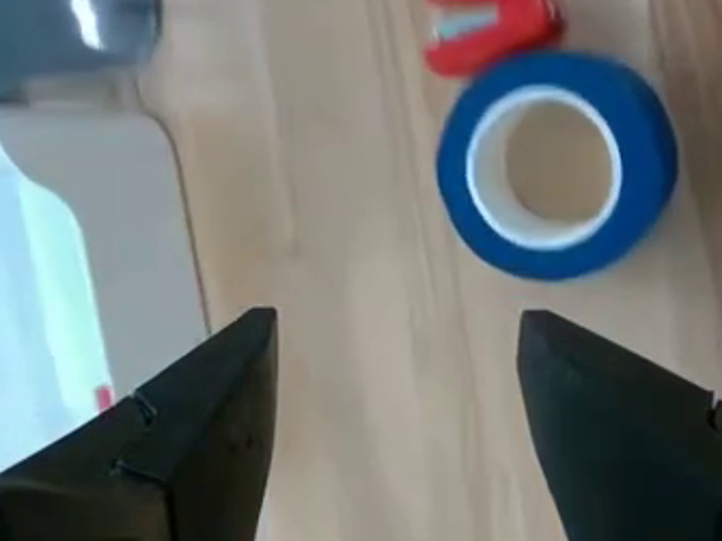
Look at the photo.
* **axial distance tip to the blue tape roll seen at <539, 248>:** 81 millimeters.
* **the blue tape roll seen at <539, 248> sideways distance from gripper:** 42 millimeters right.
